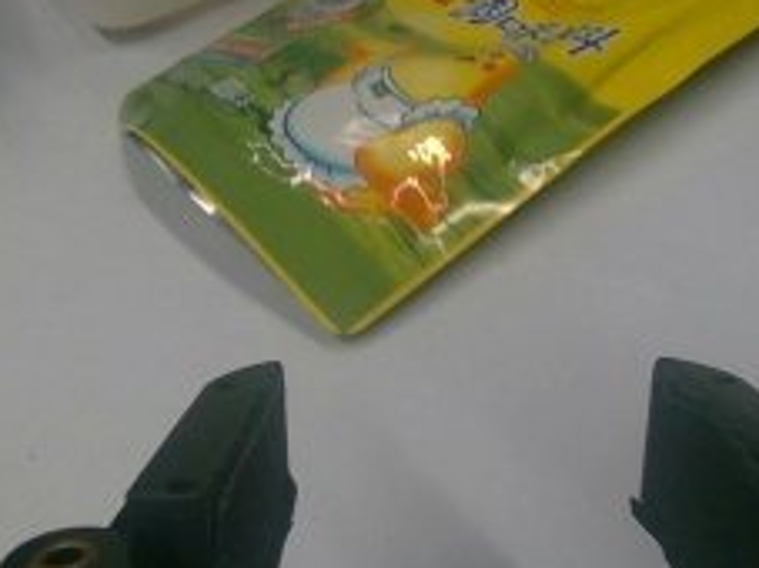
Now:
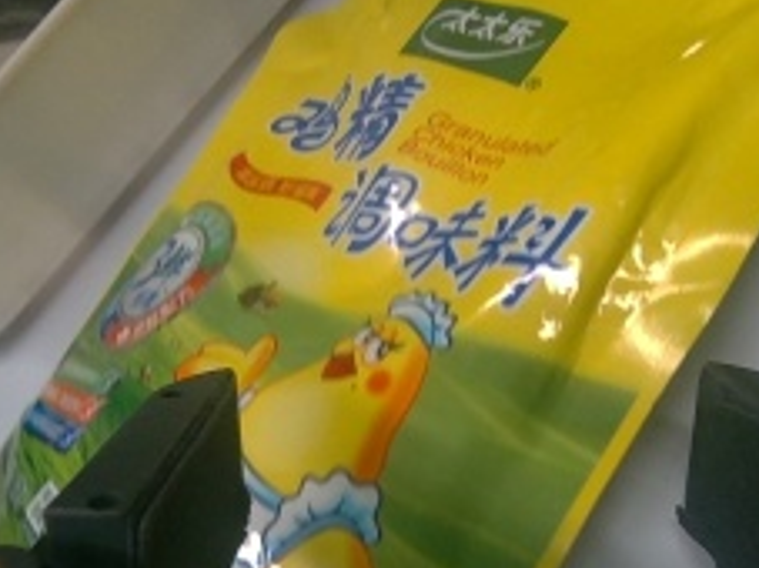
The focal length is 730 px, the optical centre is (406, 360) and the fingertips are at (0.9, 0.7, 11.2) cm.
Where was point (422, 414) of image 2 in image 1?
[511, 86]
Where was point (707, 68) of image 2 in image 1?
out of view
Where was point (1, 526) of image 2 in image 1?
[181, 101]
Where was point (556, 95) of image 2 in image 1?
out of view
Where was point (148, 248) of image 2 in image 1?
out of view
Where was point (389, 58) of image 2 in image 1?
out of view
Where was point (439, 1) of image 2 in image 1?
out of view
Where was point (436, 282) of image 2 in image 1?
[526, 43]
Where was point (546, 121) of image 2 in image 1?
[602, 1]
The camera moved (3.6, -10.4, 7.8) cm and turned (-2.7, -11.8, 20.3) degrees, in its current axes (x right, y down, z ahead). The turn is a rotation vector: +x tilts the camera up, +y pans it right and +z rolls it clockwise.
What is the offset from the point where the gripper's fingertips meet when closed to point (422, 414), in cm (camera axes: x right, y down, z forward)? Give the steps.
Match in image 1: (511, 86)
Lens distortion: small
With the camera's turn undone = (511, 86) rotated by (2.7, 11.8, -20.3) degrees = (555, -13)
Disparity in y = -13 - 414 = -427 px
Pixels from centre = -13 - 360 = -373 px
Depth = (focal length · move down - pixels from centre · move ahead) / disparity = (730 · (-10.4) - (-373) · 7.8) / (-427) = (-7592 - (-2909.4)) / (-427) = -4682.6 / (-427) = 11.0 cm
Right of the camera = (x - centre x) · depth / focal length = (422 - 406) · 11.0 / 730 = 0.2 cm
Down from the camera = (y - centre y) · depth / focal length = (414 - 360) · 11.0 / 730 = 0.8 cm
From the fingertips = (right, down, depth) - fingertips = (0.2, 0.8, 11.0) - (0.9, 0.7, 11.2) = (-0.7, 0.1, -0.2) cm
Between the fingers? yes
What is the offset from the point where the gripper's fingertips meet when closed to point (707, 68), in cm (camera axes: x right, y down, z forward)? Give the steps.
Match in image 1: out of view, so can't triangulate
Depth by eye ≈ 11.9 cm
Right of the camera = (x - centre x) · depth / focal length = (707 - 406) · 11.9 / 730 = 4.9 cm
Down from the camera = (y - centre y) · depth / focal length = (68 - 360) · 11.9 / 730 = -4.8 cm
From the fingertips = (right, down, depth) - fingertips = (4.9, -4.8, 11.9) - (0.9, 0.7, 11.2) = (4.0, -5.5, 0.7) cm
Between the fingers? no
